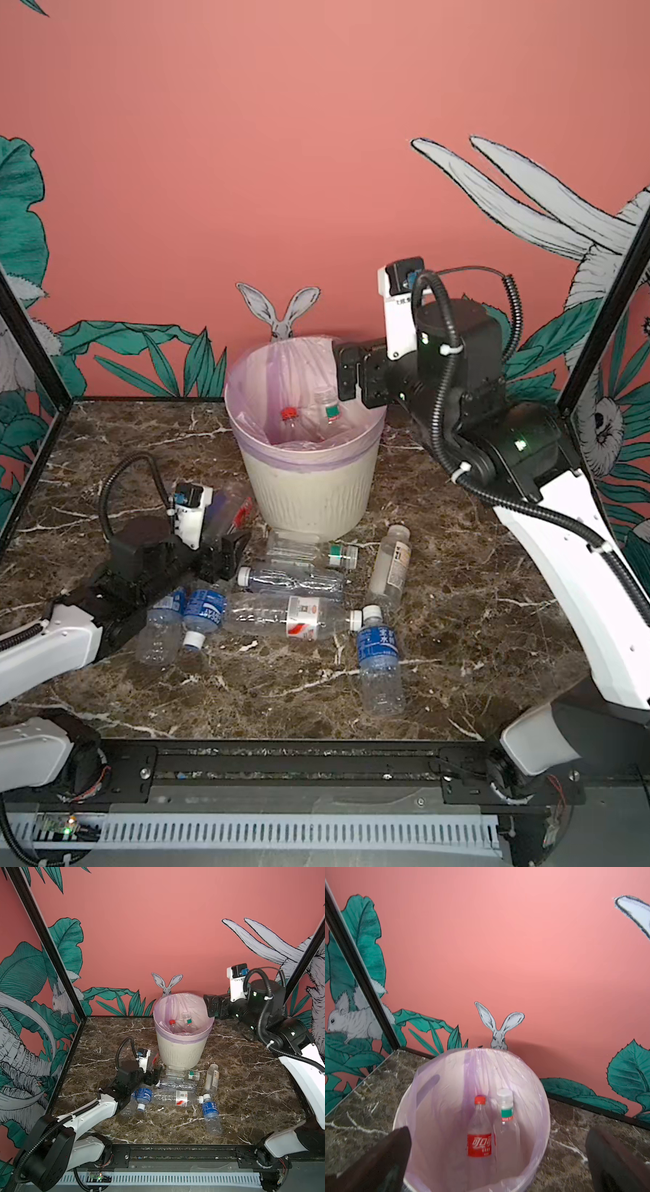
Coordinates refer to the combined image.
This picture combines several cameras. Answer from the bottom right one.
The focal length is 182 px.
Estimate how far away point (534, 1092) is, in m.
0.363
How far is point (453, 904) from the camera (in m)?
0.447
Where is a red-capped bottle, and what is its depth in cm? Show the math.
Location: (479, 1136)
Endpoints: (467, 1143), (491, 1143)
Span in pixels = 491 - 467 = 24 px
Physical span ≈ 5.7 cm
Depth = focal length × physical span / span in pixels = 182 × 5.7 / 24 = 43.2 cm
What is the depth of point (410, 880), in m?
0.450
